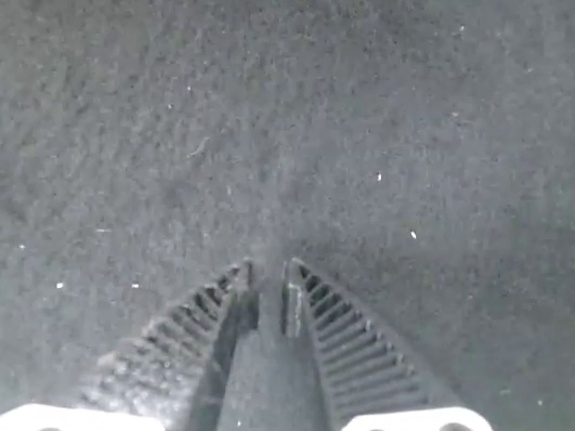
(1) Depth estimate for pixel (368, 158), please. [centimetres] Tell me briefly.
Solution: About 15 centimetres from the camera.
(2) From this vantage point, how far off is pixel (399, 288)? [centimetres] Answer in a sentence.
Solution: I'd estimate 14 centimetres.
(3) depth from camera for pixel (496, 31)
[centimetres] Answer in a sentence.
Solution: It's about 15 centimetres away.
(4) Give the depth of pixel (537, 309) relative to the camera. [centimetres] Tell me briefly.
Solution: Estimated at 14 centimetres.
(5) How far apart are pixel (537, 309) and pixel (399, 288) in real space, point to point? [centimetres] Tell me briefly.
Solution: Estimated: 4 centimetres.
